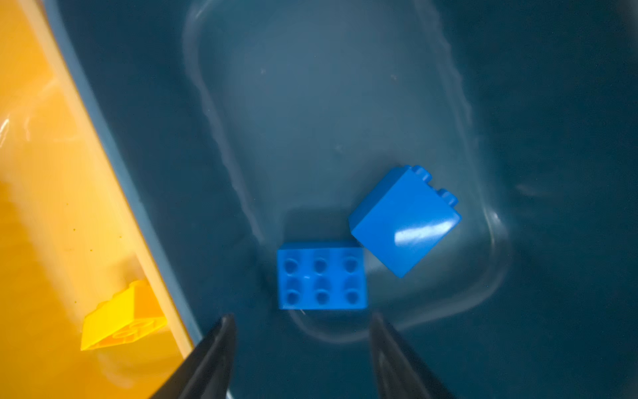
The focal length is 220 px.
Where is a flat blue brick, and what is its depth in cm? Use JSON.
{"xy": [322, 276], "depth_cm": 12.7}
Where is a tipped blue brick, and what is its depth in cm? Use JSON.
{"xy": [405, 221], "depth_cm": 10.4}
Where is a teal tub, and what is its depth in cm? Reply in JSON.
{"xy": [345, 103], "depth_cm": 13.0}
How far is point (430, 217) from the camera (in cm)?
10.2
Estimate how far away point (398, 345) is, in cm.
7.2
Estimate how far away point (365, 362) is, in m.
0.131
